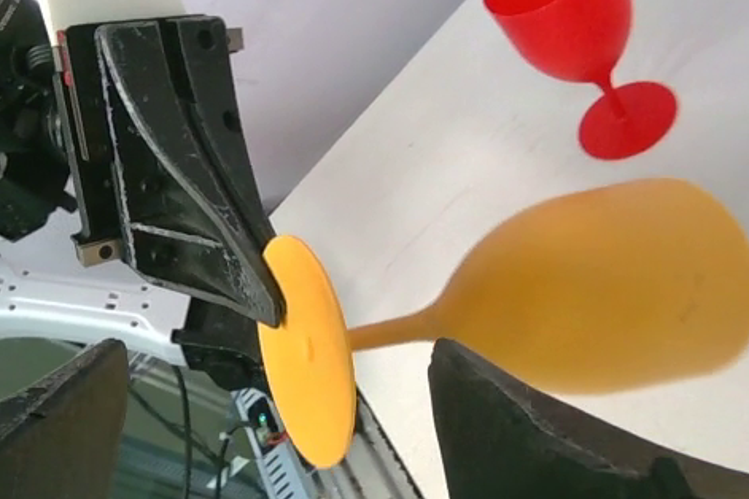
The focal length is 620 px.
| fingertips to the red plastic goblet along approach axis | 28.7 centimeters |
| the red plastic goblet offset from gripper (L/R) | 16.5 centimeters right |
